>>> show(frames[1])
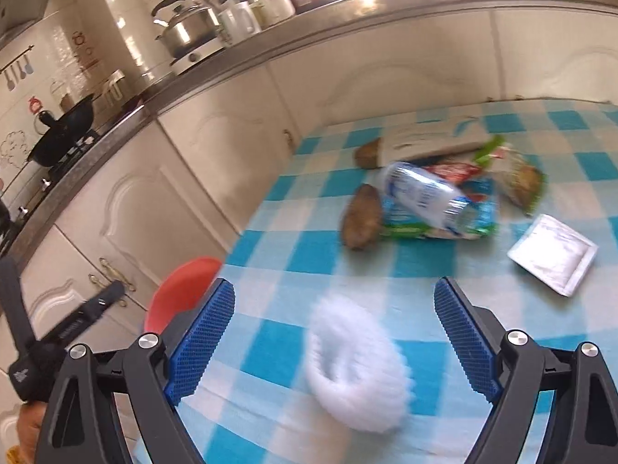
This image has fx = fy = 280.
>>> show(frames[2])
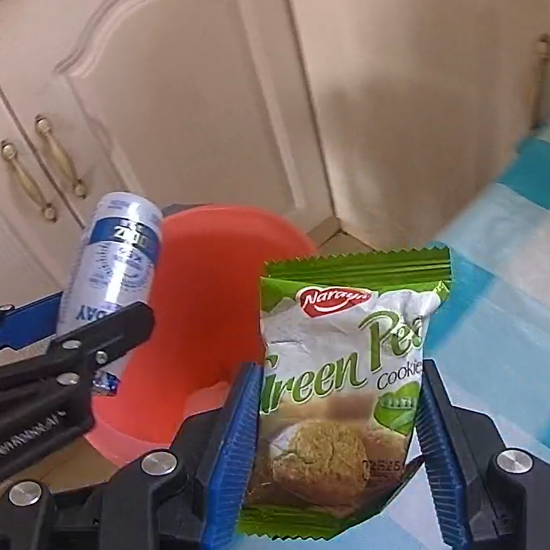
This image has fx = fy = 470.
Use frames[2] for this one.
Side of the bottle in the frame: left.
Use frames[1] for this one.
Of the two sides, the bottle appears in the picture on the right.
